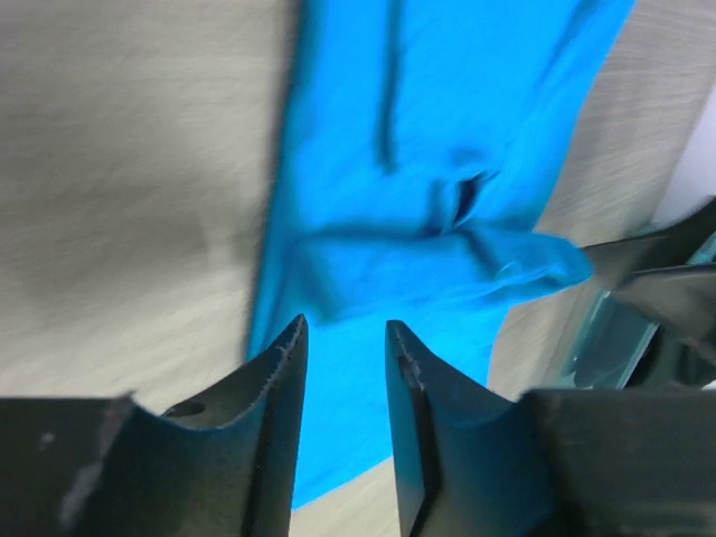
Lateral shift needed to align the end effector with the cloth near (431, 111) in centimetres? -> right 3.6
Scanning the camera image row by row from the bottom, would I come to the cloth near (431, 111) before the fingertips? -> no
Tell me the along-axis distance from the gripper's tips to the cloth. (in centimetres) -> 9.5
